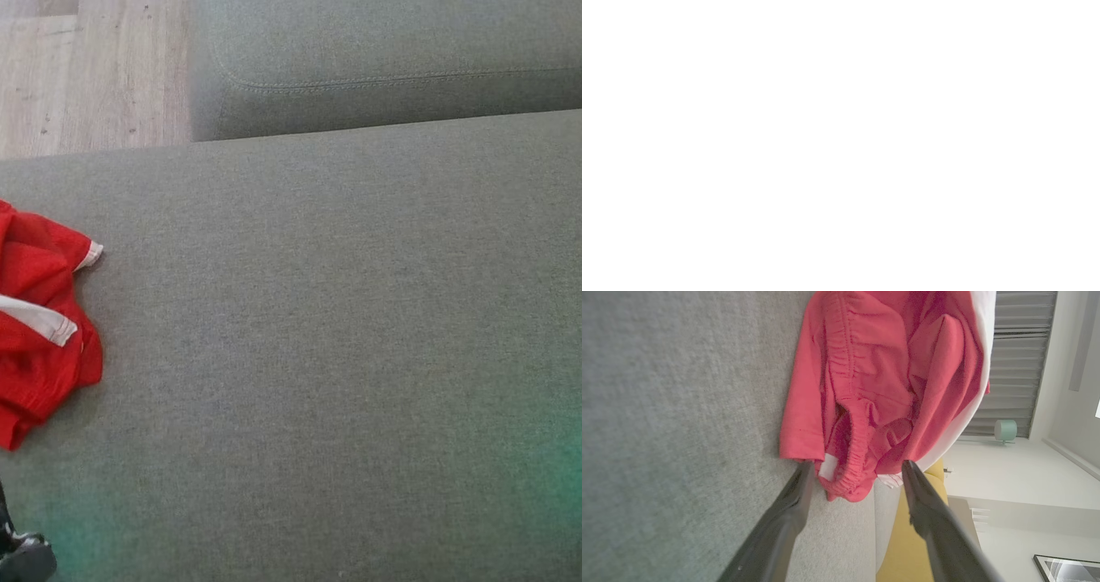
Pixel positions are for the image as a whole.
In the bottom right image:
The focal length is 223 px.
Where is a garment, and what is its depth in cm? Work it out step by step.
Location: (884, 367)
Opposite edges: (791, 380), (986, 394)
Size in pixels = sqrt((986 - 791)^2 + (394 - 380)^2) = 196 px
Real size: about 12.1 cm
Distance from the camera = focal length * real size / size in pixels = 223 * 12.1 / 196 = 13.8 cm
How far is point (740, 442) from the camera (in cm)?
11.2
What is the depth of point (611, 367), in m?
0.067
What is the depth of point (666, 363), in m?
0.082
